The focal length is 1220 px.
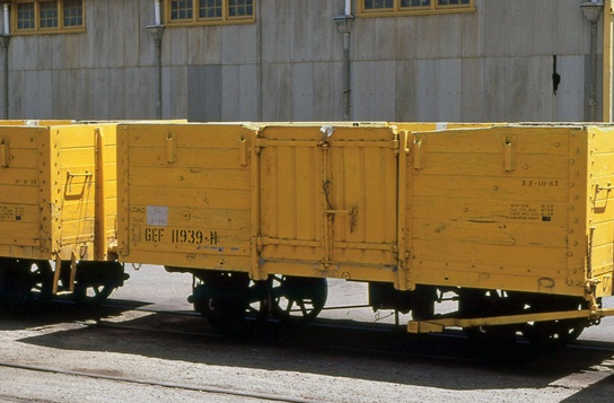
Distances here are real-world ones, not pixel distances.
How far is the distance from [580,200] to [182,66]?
22.0m

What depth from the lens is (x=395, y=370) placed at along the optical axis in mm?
12366

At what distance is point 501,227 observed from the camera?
11933mm

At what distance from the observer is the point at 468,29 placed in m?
27.5

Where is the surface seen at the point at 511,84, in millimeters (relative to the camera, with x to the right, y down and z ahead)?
(4563, -2614, 27021)

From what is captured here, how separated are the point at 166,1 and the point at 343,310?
18025 millimetres

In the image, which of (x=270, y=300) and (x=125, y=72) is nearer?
(x=270, y=300)

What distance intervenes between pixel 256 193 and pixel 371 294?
1.68 metres

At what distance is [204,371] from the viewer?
1243 centimetres

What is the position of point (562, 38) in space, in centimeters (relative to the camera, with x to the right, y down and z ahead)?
(556, -354, 2638)

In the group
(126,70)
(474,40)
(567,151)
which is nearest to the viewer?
(567,151)

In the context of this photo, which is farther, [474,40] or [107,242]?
[474,40]

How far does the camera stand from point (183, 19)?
32159mm

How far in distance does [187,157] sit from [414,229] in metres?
2.95

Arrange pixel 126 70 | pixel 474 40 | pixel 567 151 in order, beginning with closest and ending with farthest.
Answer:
1. pixel 567 151
2. pixel 474 40
3. pixel 126 70

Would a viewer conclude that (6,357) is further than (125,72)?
No

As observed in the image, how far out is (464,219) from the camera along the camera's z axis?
12173 mm

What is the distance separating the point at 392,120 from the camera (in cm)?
2901

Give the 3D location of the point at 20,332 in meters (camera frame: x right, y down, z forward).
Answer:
(-3.52, 1.61, 14.99)

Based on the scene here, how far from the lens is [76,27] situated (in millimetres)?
34302

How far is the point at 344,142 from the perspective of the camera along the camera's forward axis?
12857 mm

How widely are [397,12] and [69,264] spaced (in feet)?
48.2

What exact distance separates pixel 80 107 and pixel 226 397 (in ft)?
80.5
